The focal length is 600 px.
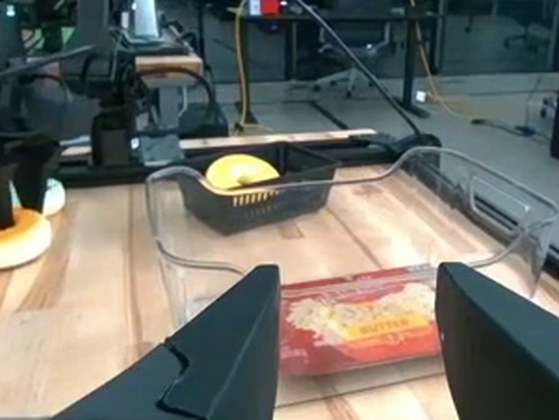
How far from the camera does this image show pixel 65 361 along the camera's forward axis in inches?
16.35

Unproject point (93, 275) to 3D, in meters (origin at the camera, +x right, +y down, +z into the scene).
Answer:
(-0.158, 0.056, 0.530)

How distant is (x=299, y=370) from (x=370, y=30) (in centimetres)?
467.4

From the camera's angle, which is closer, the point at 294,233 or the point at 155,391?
the point at 155,391

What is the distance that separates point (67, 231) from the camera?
0.62 metres

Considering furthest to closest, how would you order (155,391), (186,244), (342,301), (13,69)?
1. (186,244)
2. (13,69)
3. (342,301)
4. (155,391)

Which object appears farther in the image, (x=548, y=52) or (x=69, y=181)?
(x=548, y=52)

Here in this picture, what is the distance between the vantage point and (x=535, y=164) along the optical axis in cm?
349.8

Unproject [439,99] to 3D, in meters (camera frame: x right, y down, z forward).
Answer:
(1.311, -0.908, 4.885)

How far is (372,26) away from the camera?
4.74 m

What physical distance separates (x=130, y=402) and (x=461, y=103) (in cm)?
503.9

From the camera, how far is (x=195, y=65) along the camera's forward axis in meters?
1.73

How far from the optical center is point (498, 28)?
195.79 inches

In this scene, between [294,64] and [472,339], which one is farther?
[294,64]

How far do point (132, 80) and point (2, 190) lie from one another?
0.732 ft

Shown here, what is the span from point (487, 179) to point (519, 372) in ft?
1.40

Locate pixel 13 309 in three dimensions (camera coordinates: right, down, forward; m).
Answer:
(-0.203, 0.076, 0.478)

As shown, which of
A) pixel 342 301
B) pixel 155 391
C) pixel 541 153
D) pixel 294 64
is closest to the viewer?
pixel 155 391

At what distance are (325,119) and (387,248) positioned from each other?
12.477ft

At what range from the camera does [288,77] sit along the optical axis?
4.97 metres

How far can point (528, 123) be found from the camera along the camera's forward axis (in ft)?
13.85

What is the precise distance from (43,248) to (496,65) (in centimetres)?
513.2

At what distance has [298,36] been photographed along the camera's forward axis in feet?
15.98
